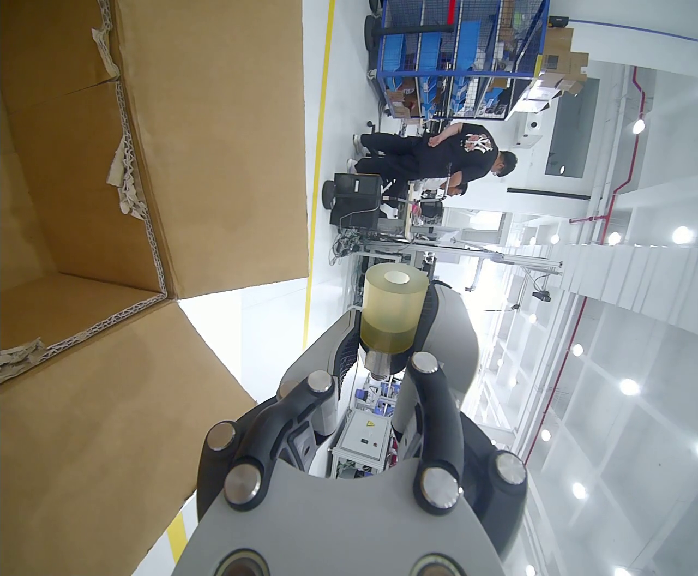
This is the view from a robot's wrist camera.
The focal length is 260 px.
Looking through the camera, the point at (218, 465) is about 66 millimetres away.
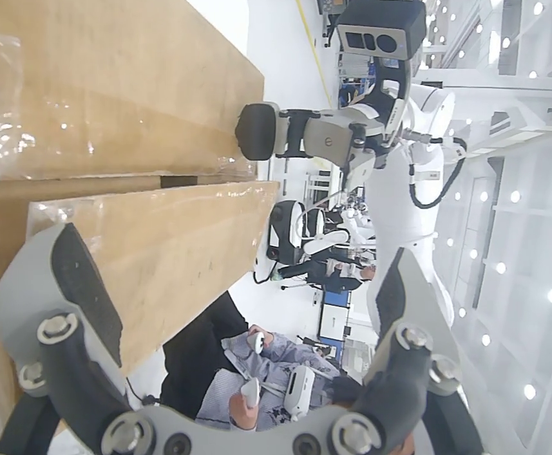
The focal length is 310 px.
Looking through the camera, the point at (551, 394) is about 5264 millimetres away.
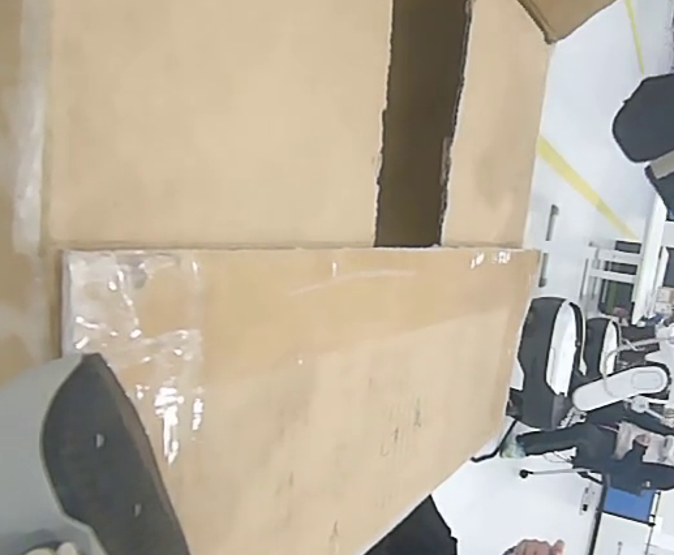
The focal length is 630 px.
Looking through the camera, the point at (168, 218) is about 141 millimetres away.
